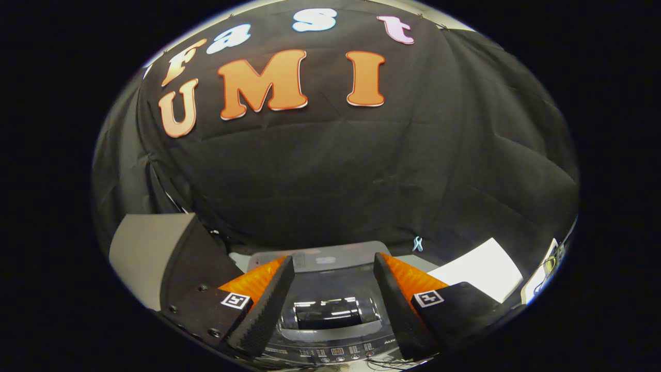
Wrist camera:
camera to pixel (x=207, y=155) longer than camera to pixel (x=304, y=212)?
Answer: No
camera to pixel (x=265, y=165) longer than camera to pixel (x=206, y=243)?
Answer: Yes
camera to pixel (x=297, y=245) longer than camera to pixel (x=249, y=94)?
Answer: Yes
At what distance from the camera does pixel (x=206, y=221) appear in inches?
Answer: About 34 inches
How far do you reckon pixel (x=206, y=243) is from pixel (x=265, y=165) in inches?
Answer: About 20 inches
